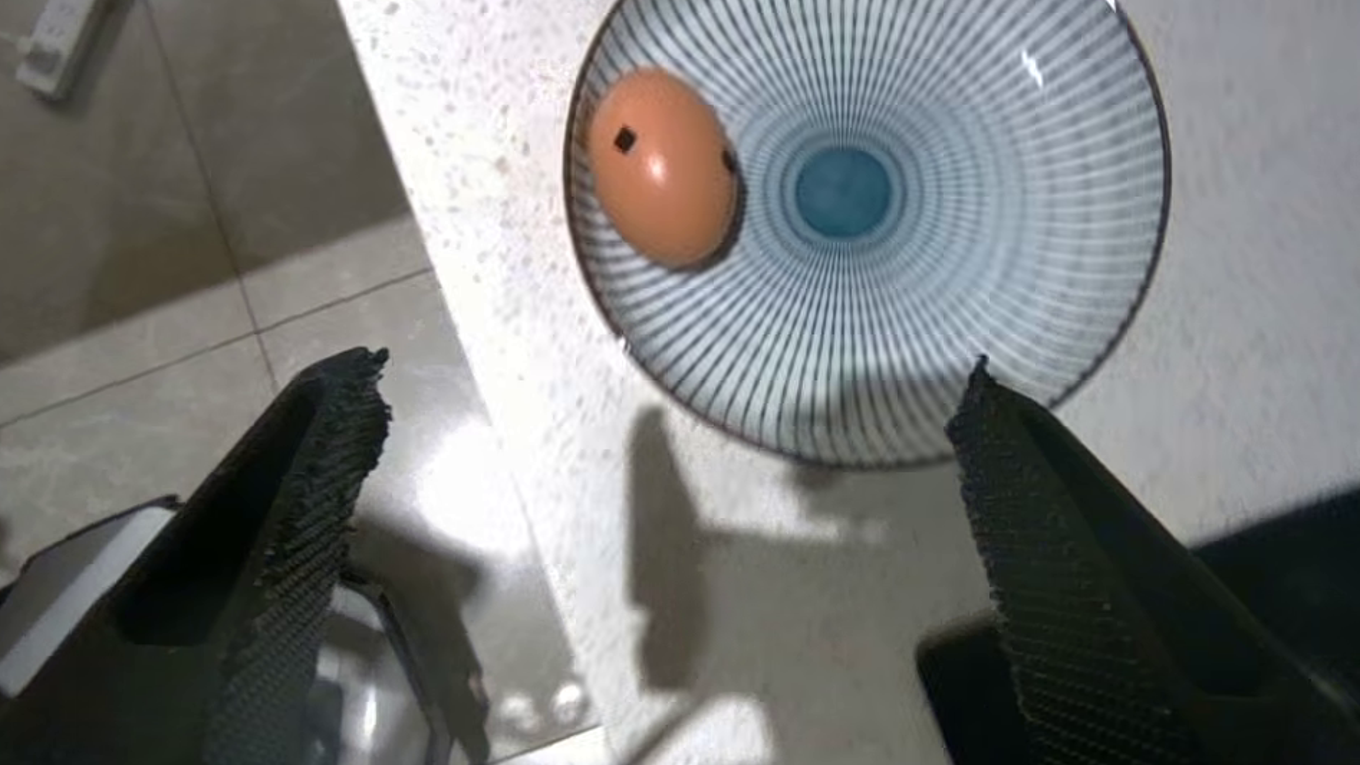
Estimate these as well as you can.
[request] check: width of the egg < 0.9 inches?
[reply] nope
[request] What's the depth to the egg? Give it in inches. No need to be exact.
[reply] The camera is separated from the egg by 10 inches.
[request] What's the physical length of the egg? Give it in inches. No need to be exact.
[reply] The maximum extent of the egg is roughly 2 inches.
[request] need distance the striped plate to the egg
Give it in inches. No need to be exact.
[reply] The striped plate and the egg sit about 5 inches from each other.
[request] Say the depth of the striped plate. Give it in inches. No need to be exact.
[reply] From the viewpoint of this photo, the striped plate is 11 inches away.
